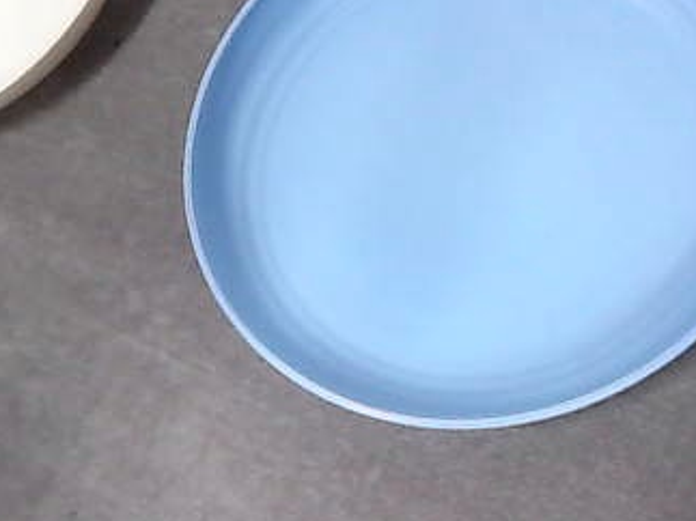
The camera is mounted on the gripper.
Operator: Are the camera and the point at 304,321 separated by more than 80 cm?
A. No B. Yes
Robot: A
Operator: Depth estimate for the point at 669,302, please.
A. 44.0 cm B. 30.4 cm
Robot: B
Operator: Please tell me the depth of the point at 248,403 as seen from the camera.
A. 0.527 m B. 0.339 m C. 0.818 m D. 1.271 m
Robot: B
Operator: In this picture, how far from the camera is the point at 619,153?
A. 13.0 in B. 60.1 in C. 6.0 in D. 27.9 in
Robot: A
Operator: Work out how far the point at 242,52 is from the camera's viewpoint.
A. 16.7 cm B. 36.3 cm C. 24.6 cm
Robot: B
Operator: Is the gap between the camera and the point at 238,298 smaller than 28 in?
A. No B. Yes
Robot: B
